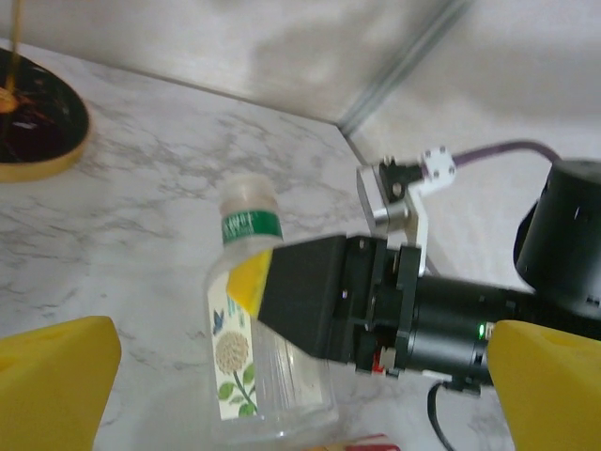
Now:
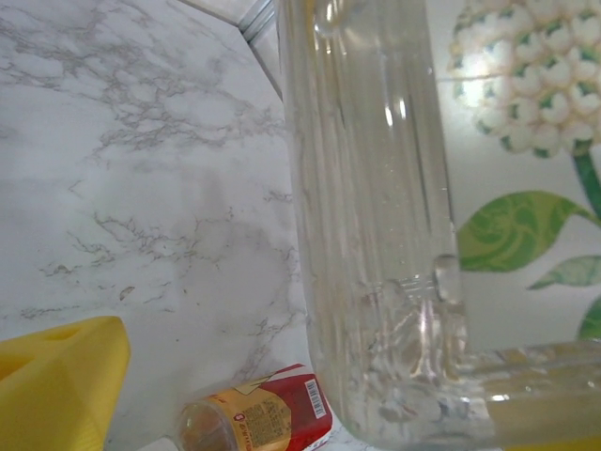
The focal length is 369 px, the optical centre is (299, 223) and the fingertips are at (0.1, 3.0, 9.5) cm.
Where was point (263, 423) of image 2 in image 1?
out of view
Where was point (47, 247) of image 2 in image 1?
[192, 318]
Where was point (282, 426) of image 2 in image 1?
out of view
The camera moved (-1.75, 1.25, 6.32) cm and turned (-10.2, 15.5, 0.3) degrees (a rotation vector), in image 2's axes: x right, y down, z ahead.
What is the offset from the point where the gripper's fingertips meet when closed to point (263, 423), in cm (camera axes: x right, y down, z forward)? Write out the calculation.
Same point in image 1: out of view, so can't triangulate
Depth by eye ≈ 21.8 cm
Right of the camera = (x − centre x) × depth / focal length = (263 − 299) × 21.8 / 369 = -2.1 cm
Down from the camera = (y − centre y) × depth / focal length = (423 − 223) × 21.8 / 369 = 11.8 cm
Offset = (right, down, depth) − fingertips = (-2.1, 11.8, 21.8) − (0.1, 3.0, 9.5) = (-2.2, 8.8, 12.3) cm
Between the fingers? no
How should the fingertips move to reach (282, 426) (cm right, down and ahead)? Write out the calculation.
Same point in image 1: out of view, so can't triangulate
Depth by eye ≈ 22.7 cm
Right of the camera = (x − centre x) × depth / focal length = (282 − 299) × 22.7 / 369 = -1.0 cm
Down from the camera = (y − centre y) × depth / focal length = (426 − 223) × 22.7 / 369 = 12.5 cm
Offset = (right, down, depth) − fingertips = (-1.0, 12.5, 22.7) − (0.1, 3.0, 9.5) = (-1.1, 9.5, 13.2) cm
Between the fingers? no
